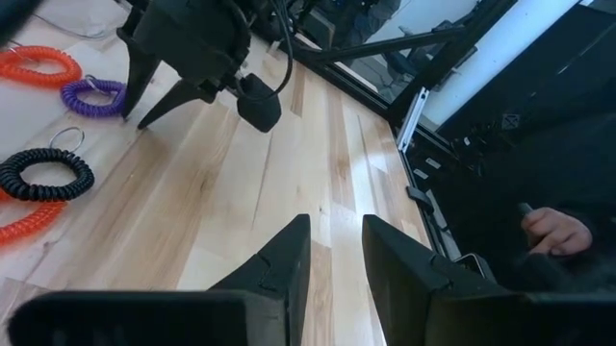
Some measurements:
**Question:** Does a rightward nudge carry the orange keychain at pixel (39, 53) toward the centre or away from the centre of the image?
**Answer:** toward the centre

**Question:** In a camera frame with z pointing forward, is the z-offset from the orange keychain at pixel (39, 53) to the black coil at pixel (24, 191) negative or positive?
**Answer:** negative

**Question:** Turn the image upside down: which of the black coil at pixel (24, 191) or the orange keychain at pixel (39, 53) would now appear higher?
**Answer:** the black coil

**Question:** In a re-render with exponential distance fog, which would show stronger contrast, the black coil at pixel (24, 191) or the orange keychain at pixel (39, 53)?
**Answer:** the black coil

